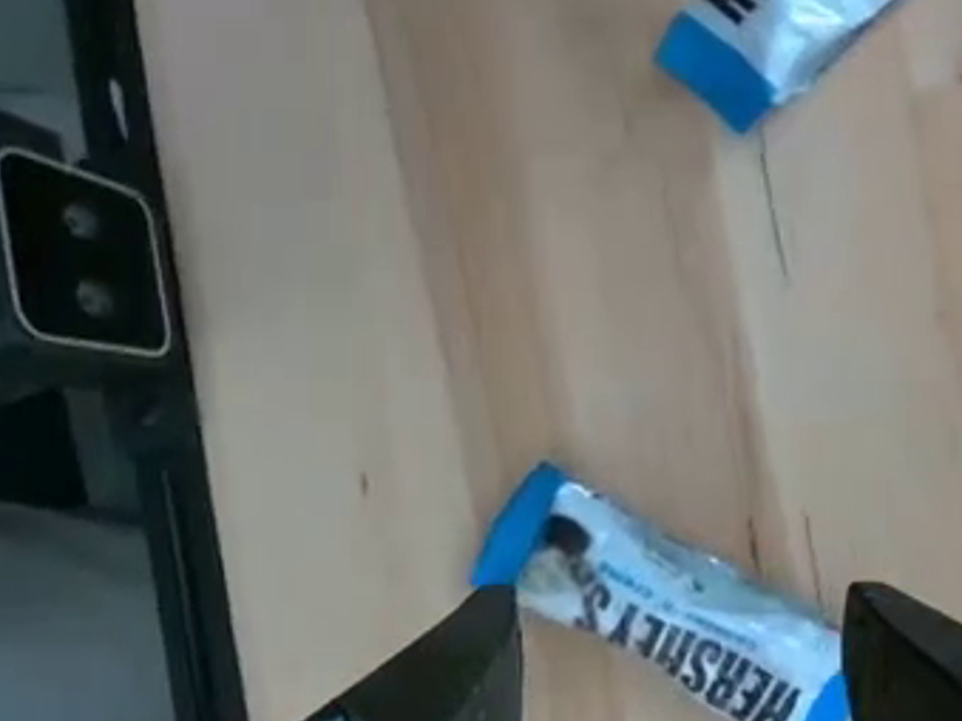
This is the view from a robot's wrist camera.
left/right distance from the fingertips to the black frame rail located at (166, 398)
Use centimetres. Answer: left by 12.5
